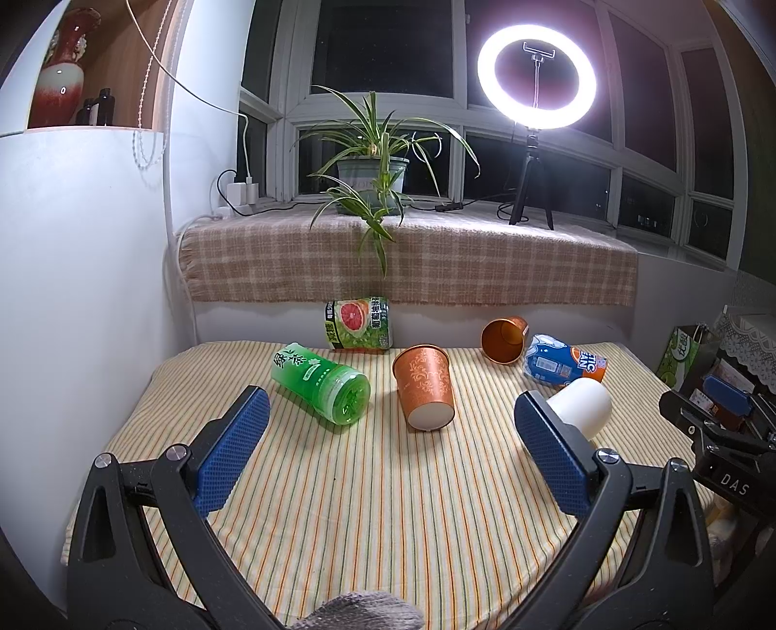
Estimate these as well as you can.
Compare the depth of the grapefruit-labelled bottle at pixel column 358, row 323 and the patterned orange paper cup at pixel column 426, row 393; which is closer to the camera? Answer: patterned orange paper cup
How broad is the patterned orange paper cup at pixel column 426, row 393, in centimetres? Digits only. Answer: 6
